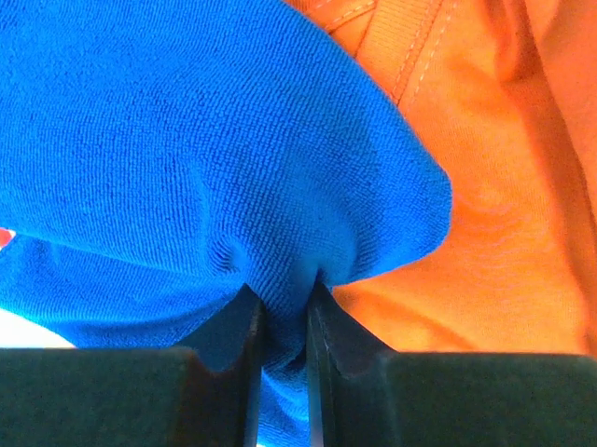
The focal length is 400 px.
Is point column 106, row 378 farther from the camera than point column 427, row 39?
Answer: no
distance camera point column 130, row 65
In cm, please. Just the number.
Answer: 11.7
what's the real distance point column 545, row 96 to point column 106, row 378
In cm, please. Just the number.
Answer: 11.2
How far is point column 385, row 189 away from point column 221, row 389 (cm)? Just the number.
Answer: 8.2
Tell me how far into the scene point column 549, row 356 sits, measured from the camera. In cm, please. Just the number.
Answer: 3.5
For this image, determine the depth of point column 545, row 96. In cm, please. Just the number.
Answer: 10.1
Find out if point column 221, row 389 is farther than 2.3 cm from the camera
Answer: yes
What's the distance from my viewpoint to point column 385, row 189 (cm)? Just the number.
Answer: 11.5
